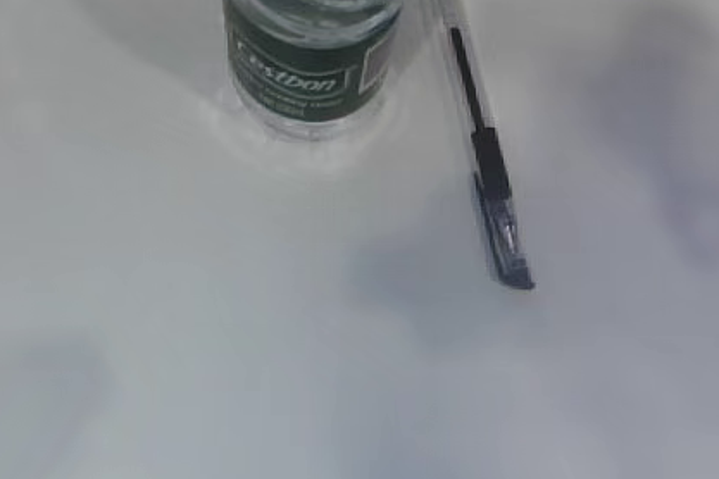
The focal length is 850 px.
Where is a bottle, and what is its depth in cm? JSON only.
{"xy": [309, 14], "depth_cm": 24.8}
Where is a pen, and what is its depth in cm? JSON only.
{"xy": [490, 174], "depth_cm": 34.1}
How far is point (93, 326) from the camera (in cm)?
31.3
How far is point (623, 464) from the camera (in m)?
0.333
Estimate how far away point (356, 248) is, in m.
0.333
